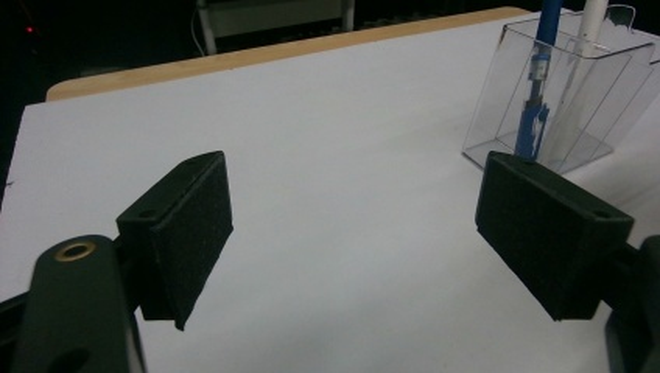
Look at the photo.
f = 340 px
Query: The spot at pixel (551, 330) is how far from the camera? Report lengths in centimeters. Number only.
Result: 17.7
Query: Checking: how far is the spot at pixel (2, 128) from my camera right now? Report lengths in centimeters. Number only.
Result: 111.5
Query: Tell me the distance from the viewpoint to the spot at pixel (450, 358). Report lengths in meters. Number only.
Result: 0.166
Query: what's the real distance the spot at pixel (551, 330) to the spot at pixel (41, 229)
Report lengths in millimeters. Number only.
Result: 313
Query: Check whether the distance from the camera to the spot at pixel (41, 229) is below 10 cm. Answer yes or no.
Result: No.
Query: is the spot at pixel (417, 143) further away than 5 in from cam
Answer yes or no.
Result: Yes.
